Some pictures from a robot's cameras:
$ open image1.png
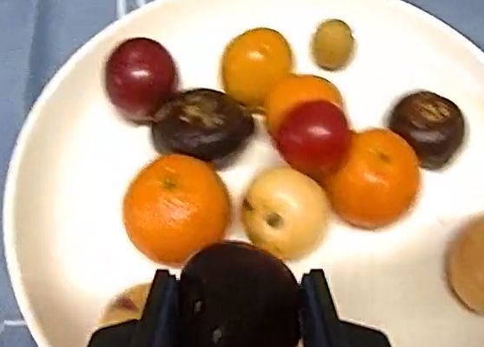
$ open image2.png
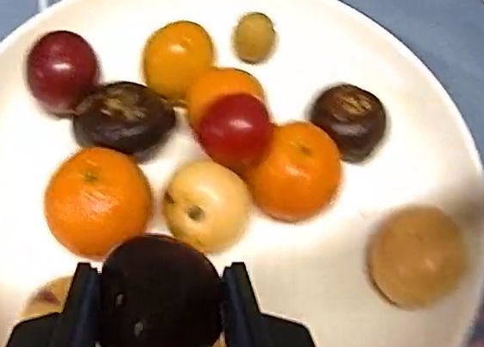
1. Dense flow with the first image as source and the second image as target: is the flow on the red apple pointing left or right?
Left
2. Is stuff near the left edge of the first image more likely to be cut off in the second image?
Yes
